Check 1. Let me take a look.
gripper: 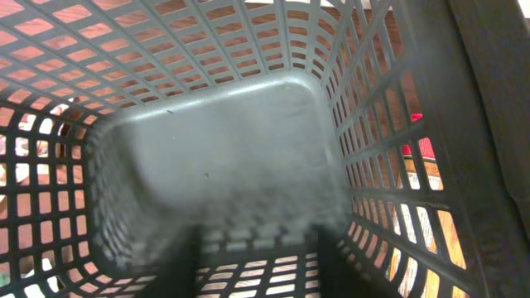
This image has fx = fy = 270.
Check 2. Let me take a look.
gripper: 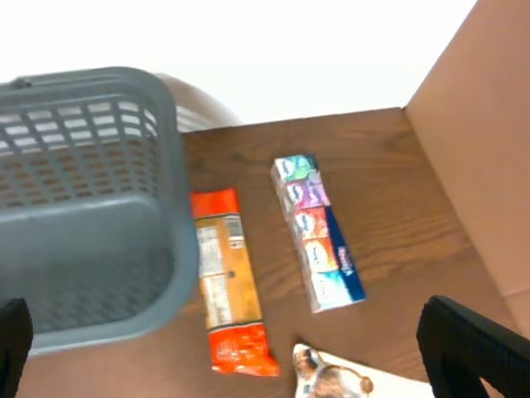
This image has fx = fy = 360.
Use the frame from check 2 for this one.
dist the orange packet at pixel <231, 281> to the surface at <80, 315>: 228mm
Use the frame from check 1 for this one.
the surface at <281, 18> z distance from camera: 244mm
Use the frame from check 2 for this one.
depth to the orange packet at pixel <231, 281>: 553mm
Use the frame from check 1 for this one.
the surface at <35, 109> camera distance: 318mm
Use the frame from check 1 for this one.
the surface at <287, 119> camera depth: 354mm
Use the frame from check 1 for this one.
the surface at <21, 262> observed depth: 290mm
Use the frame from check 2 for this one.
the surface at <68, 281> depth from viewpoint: 521mm
